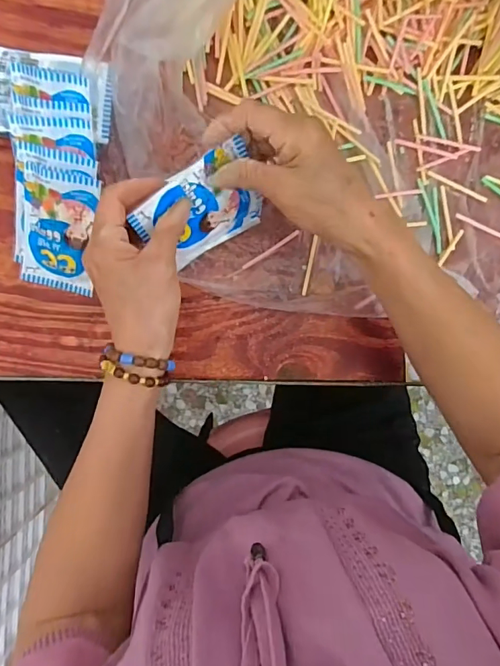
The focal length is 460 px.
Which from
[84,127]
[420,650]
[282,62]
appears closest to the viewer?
[420,650]

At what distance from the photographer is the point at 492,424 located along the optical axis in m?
0.336

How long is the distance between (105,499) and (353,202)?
0.273 meters

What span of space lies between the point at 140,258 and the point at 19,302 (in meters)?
0.164

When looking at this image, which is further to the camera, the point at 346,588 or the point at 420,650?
the point at 346,588

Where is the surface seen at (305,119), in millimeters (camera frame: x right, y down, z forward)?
(37, -142, 309)

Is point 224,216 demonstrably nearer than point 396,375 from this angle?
Yes

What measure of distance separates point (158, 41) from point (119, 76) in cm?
4.1

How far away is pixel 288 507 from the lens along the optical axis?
33.3 cm

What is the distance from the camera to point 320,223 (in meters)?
0.330

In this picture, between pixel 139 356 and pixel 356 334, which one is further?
pixel 356 334

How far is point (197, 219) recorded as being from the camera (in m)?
0.367

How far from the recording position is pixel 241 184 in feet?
1.133

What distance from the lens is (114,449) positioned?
12.81 inches

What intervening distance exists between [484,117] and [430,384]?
0.883 feet

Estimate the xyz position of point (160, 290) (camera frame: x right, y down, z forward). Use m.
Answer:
(-0.064, -0.030, 0.322)

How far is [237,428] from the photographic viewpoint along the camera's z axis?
62.8 cm

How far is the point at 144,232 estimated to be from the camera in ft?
1.154

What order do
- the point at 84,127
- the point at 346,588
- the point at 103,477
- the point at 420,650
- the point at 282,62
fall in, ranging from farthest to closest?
the point at 282,62 → the point at 84,127 → the point at 103,477 → the point at 346,588 → the point at 420,650

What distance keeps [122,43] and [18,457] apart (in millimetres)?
699

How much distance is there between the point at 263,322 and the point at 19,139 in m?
0.254

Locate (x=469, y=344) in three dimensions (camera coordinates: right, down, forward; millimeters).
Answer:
(155, 8, 327)

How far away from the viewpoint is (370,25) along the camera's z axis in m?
0.419
